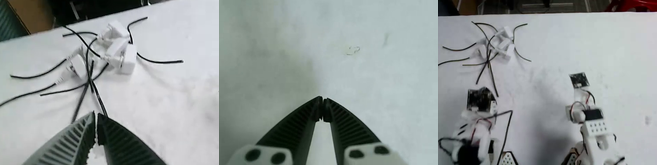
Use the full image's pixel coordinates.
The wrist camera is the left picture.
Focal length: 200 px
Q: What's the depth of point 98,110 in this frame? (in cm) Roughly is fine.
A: ~29 cm
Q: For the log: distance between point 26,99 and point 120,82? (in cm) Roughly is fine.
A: ~16 cm
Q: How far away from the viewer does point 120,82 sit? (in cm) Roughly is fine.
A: ~31 cm
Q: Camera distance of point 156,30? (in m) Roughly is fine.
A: ~0.36 m
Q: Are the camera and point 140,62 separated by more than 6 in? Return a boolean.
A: true
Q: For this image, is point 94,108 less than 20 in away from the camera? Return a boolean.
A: true
